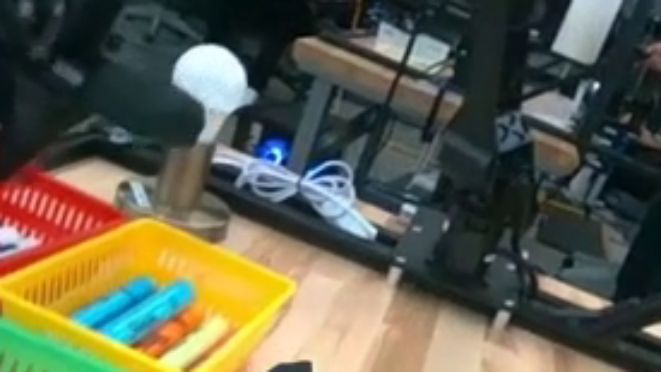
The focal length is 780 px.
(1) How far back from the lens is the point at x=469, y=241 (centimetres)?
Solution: 70.8 cm
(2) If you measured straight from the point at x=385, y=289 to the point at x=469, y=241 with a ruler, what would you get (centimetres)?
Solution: 9.0 cm
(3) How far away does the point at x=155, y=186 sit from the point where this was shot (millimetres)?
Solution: 681 mm
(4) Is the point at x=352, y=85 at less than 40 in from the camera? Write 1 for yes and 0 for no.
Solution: 0
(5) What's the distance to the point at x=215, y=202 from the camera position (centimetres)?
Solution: 71.9 cm
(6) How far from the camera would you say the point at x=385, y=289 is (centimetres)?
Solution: 69.7 cm
